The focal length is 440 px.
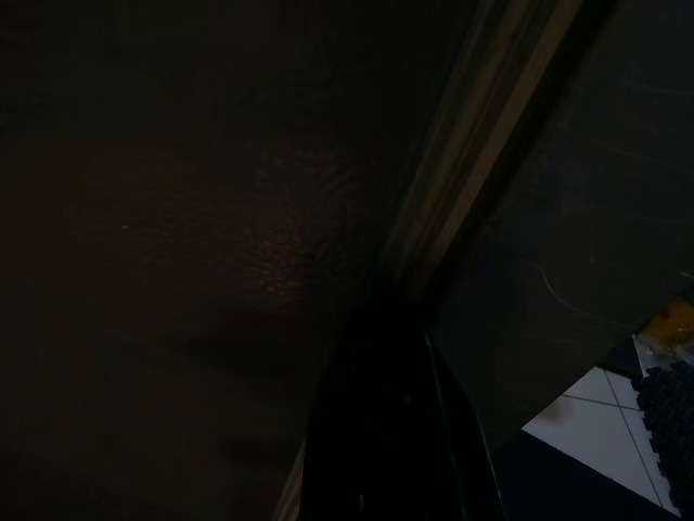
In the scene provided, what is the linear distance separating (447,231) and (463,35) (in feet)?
0.111

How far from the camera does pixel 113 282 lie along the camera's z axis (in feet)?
0.356

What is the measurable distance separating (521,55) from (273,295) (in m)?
0.069

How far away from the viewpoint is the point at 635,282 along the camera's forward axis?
0.283ft

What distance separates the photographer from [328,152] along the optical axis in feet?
0.254

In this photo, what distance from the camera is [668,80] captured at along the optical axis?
64 mm

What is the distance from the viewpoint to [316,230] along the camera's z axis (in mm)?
89

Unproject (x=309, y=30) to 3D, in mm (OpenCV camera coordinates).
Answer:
(-7, -35, 67)

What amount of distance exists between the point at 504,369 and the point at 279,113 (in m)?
0.077

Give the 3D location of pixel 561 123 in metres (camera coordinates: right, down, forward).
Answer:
(0.033, -0.022, 0.069)

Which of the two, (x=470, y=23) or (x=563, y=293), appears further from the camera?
(x=563, y=293)

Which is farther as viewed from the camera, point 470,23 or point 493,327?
point 493,327

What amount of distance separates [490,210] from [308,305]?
0.149ft

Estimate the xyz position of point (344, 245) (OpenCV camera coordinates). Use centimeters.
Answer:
(-0.2, -0.3, 8.9)

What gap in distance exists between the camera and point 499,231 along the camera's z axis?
8.3 cm

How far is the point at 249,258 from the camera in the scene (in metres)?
0.096

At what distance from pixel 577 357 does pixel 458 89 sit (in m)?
0.069

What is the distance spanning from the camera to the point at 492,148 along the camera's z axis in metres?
0.073

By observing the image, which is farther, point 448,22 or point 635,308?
point 635,308

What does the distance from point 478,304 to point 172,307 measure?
74mm

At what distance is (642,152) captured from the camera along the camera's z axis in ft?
0.231
